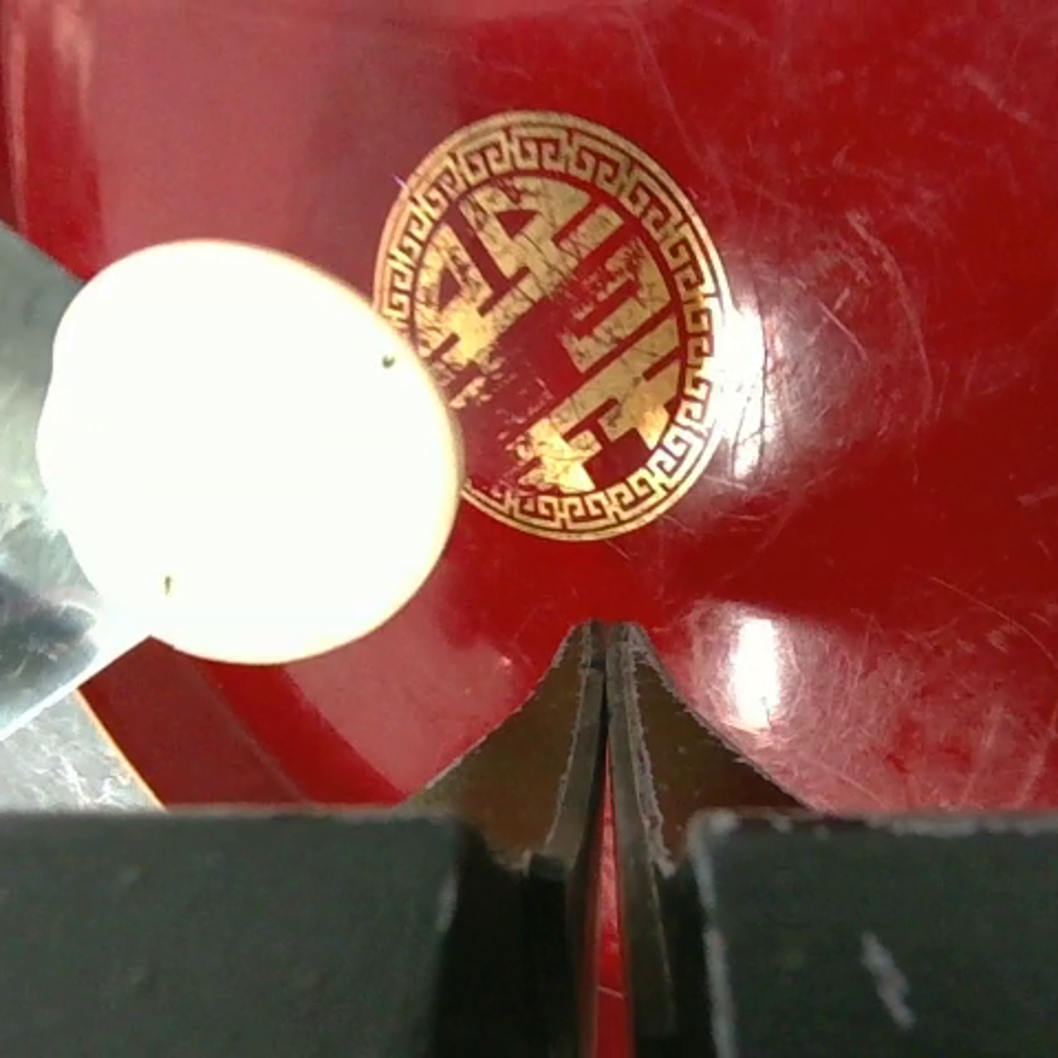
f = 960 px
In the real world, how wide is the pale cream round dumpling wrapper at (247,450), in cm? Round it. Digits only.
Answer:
5
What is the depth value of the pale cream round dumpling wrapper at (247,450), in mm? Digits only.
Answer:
114
